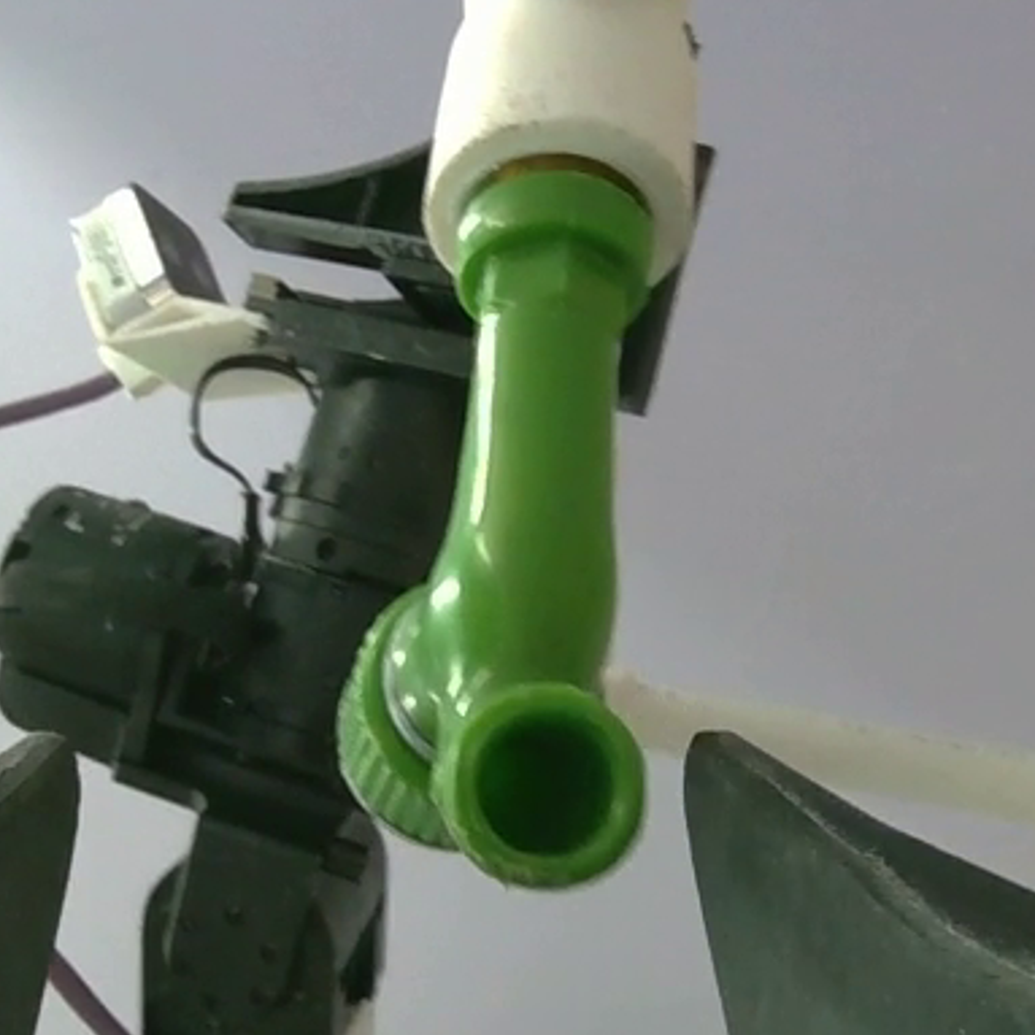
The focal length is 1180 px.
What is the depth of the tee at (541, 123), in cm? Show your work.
Actual size ≈ 3.6 cm
Endpoints: (435, 121), (694, 127)
Size in the image = √((694 - 435)² + (127 - 121)²) = 259 px
Distance from the camera = focal length × actual size / size in the image = 1180 × 3.6 / 259 = 16.4 cm
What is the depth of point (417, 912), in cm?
65.4
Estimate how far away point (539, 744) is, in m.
0.13
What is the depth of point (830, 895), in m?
0.10
